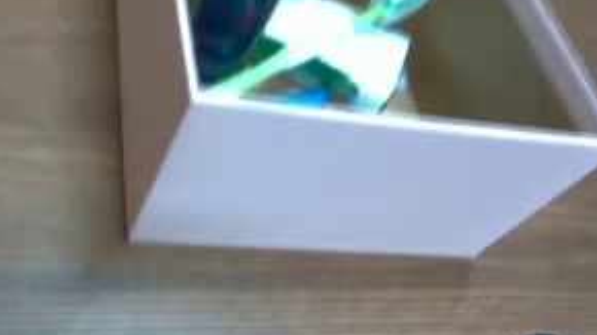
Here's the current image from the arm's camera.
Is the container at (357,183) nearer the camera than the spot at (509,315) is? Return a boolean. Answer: True
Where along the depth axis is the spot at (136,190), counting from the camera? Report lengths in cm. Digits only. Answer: 27.6
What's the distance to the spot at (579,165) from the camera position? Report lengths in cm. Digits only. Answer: 29.4
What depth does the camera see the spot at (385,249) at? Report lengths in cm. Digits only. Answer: 33.9
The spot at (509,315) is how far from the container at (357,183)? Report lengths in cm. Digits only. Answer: 13.2
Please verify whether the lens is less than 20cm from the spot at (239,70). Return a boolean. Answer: False
